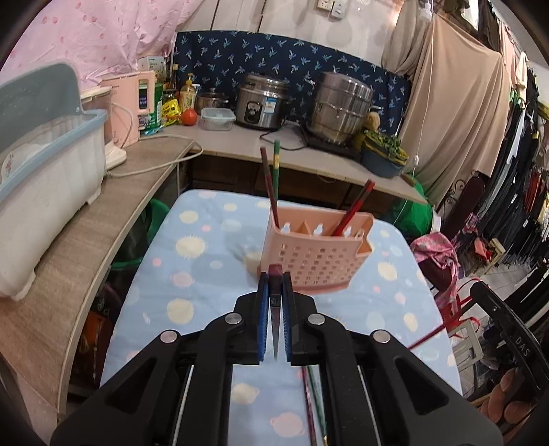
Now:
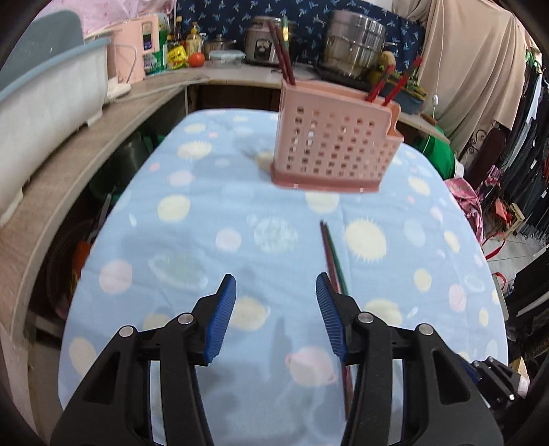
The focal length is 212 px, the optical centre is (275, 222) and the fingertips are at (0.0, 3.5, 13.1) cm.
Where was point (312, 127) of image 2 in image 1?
[293, 257]
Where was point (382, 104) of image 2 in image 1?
[354, 235]
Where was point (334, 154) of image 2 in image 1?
[311, 272]
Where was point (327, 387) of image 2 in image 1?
[299, 437]
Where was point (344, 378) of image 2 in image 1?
[310, 431]
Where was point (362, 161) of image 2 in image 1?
[334, 273]
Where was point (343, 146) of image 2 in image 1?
[318, 267]
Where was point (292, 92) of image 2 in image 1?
[277, 234]
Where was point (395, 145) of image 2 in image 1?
[363, 257]
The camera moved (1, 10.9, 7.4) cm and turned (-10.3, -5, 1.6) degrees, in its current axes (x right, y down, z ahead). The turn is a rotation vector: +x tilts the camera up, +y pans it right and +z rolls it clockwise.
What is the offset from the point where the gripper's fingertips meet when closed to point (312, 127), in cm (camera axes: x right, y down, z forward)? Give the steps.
Same point in image 1: (293, 257)
Lens distortion: too large to triangulate
Estimated depth ≈ 23.4 cm
Right of the camera ≈ 4.5 cm
Down from the camera ≈ -11.4 cm
From the fingertips = (right, down, depth) - fingertips = (4.5, -11.4, 23.4) - (0.0, 3.5, 13.1) = (4.5, -14.9, 10.3) cm
Is that point where the fingertips would close? no
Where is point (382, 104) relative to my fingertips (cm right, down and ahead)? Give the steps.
Same point in image 1: (354, 235)
Lens distortion: too large to triangulate
Estimated depth ≈ 23.2 cm
Right of the camera ≈ 14.9 cm
Down from the camera ≈ -16.4 cm
From the fingertips = (right, down, depth) - fingertips = (14.9, -16.4, 23.2) - (0.0, 3.5, 13.1) = (14.9, -19.9, 10.1) cm
Is that point where the fingertips would close? no
